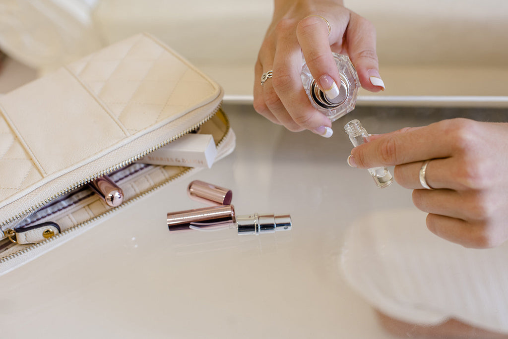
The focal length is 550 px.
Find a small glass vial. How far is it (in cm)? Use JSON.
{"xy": [363, 139], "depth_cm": 34.7}
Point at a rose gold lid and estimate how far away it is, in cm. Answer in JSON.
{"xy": [209, 193], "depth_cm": 39.4}
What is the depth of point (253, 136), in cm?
44.1
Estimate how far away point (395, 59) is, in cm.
47.5
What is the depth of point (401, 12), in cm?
45.7
